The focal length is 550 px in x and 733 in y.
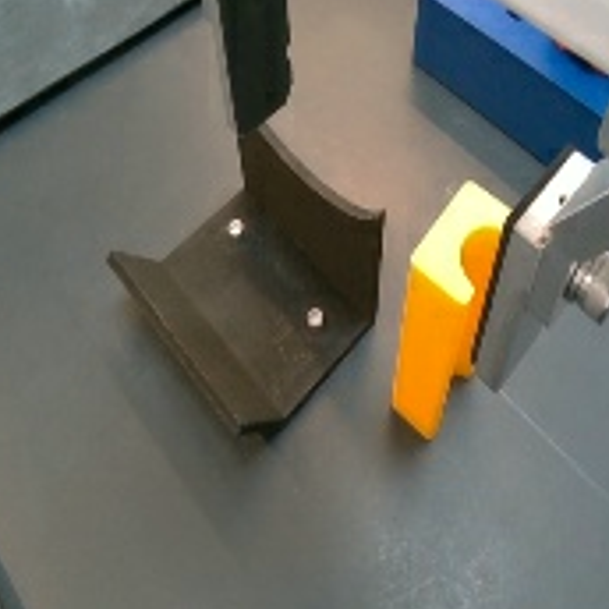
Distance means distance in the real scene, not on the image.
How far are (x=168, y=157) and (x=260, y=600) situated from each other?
0.25m

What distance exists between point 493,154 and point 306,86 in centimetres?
15.2

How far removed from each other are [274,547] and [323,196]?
144mm

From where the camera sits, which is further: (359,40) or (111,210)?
(359,40)

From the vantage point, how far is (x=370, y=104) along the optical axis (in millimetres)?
432

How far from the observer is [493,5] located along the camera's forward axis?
40.1cm

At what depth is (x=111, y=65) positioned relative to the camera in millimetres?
465

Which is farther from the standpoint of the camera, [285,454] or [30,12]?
[30,12]

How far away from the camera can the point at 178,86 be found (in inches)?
17.77

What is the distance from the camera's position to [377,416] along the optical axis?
0.31 m

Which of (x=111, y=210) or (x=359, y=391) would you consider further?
(x=111, y=210)

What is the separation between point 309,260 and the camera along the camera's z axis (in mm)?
357

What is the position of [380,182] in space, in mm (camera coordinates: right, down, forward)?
(55, -66, 395)

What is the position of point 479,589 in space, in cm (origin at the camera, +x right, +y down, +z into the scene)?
(8.8, 10.7, 26.9)

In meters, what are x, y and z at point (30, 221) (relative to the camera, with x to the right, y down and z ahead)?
(-0.189, -0.043, 0.393)

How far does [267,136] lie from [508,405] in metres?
0.18

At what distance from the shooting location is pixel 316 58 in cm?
46.0

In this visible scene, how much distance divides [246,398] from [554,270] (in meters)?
0.21

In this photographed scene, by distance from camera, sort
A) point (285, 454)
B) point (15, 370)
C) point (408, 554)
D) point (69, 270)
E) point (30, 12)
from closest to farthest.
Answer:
1. point (408, 554)
2. point (285, 454)
3. point (15, 370)
4. point (69, 270)
5. point (30, 12)

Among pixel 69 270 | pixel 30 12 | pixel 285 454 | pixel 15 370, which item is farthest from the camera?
pixel 30 12

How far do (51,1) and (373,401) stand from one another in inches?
13.63

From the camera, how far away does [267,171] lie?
348 millimetres

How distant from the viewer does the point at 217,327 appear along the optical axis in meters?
0.34
